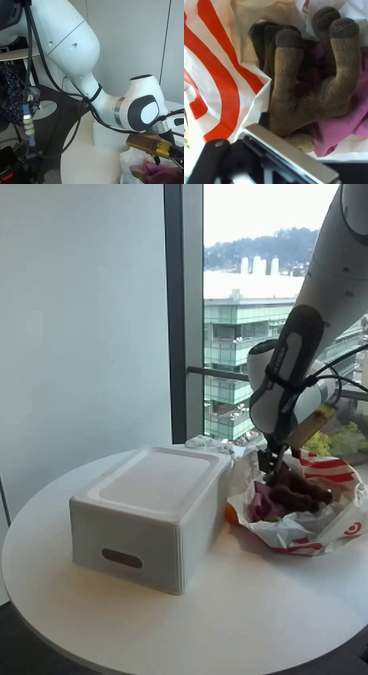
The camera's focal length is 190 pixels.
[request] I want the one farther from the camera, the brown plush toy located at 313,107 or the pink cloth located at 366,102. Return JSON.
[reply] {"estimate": "pink cloth"}
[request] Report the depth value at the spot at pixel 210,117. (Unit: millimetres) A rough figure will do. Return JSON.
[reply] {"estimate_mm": 235}
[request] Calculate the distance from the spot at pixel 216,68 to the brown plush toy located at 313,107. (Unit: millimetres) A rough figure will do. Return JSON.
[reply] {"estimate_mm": 111}
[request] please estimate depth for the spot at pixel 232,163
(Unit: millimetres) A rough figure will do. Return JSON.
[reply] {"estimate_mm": 107}
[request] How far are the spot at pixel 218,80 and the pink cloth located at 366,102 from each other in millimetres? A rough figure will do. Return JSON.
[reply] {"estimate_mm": 165}
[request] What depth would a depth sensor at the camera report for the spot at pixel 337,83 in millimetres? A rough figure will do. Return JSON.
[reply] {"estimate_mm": 162}
